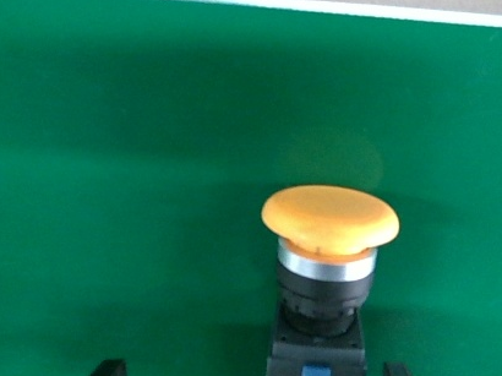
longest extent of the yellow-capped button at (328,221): 3.9 cm
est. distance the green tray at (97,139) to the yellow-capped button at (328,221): 7.5 cm
